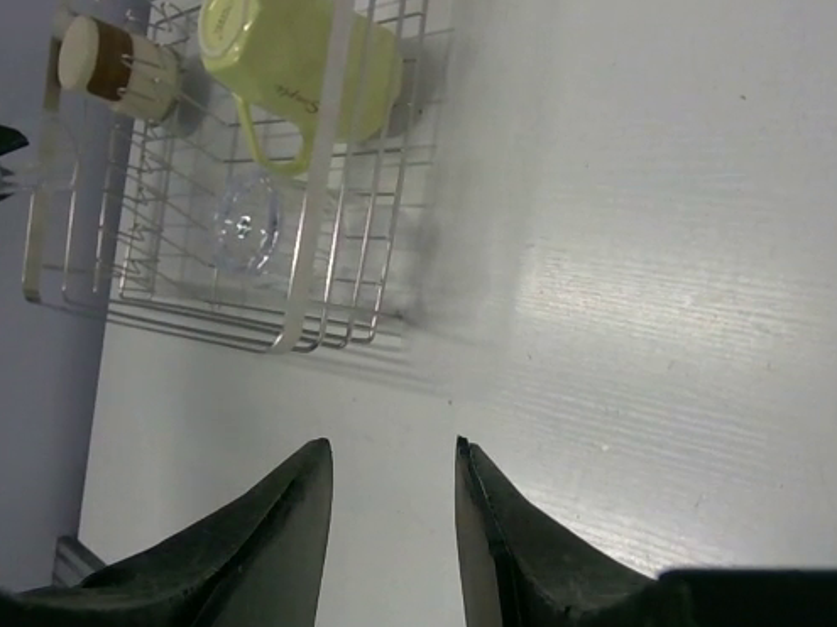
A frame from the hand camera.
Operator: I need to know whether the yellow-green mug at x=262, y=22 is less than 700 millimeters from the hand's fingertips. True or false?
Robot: True
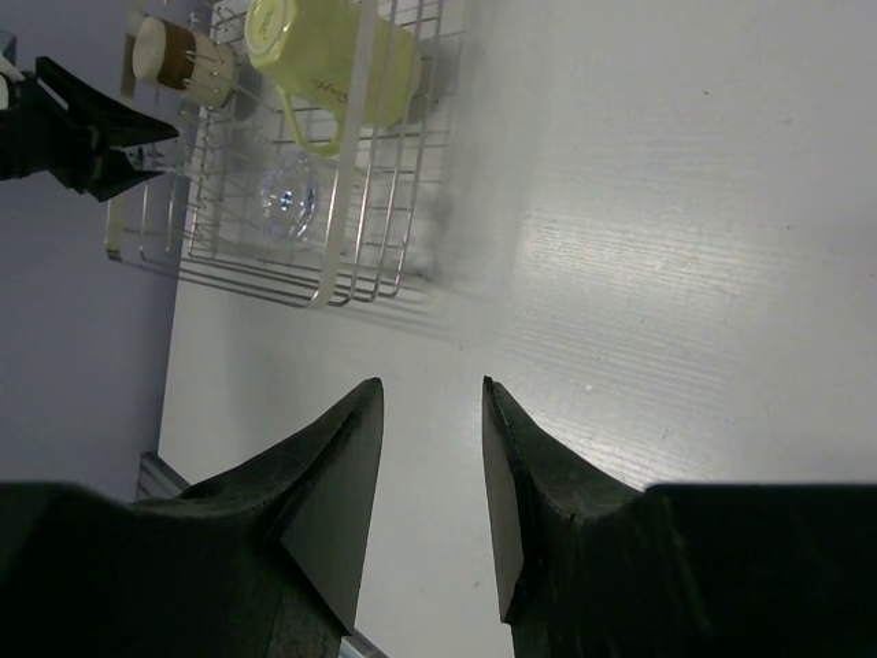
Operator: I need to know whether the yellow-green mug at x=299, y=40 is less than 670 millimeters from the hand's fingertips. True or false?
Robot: True
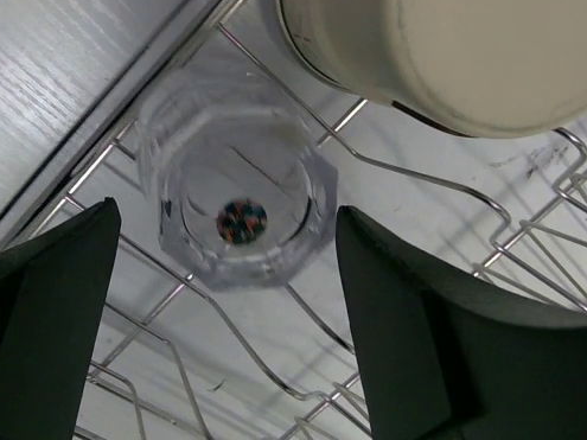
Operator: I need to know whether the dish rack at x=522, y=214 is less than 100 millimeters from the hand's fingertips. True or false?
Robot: False
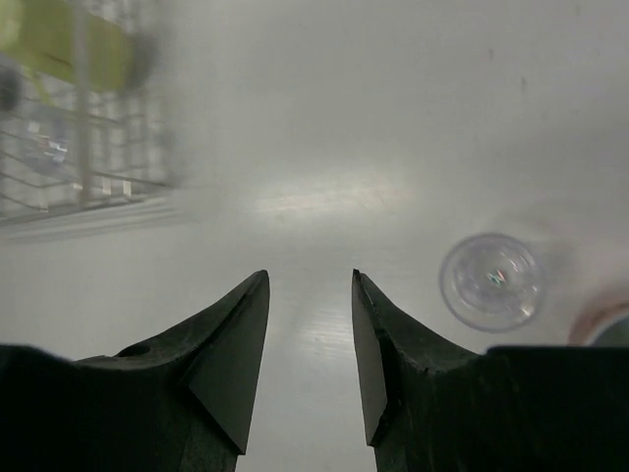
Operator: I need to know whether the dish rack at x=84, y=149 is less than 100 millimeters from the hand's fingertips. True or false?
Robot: False
